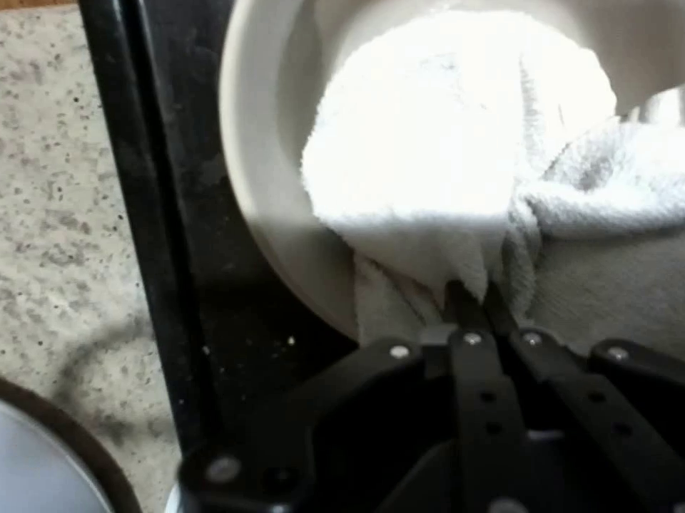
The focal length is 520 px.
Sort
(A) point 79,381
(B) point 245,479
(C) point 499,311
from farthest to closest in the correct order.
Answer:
(A) point 79,381 → (C) point 499,311 → (B) point 245,479

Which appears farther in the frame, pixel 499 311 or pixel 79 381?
pixel 79 381

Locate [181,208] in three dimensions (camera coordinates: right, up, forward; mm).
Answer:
(-73, 22, 243)

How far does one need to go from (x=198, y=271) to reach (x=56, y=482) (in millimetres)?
139

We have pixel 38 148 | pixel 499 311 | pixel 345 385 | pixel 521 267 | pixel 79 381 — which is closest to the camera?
pixel 345 385

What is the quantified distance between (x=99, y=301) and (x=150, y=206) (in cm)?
9.8

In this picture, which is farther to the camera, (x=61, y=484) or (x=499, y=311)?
(x=61, y=484)

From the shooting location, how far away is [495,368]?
10.8cm

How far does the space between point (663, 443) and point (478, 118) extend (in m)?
0.117

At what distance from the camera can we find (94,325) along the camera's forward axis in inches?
12.10

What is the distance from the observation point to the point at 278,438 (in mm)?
93

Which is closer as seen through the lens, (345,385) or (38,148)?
(345,385)

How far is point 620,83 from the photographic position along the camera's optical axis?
0.196 metres

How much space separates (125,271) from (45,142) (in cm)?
7.6

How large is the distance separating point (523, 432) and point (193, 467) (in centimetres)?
5.5

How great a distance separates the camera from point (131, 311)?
1.003ft

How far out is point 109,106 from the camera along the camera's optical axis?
0.730 ft

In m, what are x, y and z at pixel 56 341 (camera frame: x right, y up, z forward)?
(-0.163, -0.049, 0.311)

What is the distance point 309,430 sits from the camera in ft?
0.311

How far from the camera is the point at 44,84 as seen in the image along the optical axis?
0.883 ft

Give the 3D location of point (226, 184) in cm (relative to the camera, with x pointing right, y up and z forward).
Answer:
(-5.2, 3.3, 24.1)

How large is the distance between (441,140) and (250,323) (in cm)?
14.0

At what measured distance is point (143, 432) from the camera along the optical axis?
0.328 m
